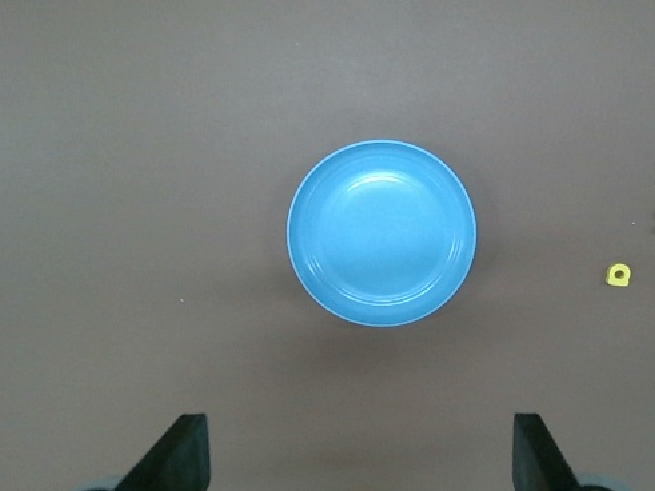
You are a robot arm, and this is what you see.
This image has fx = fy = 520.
How far ahead of your fingertips is the blue plate seen at (380, 223), counting only the way the gripper faces? In millimeters, please.
397 mm ahead.
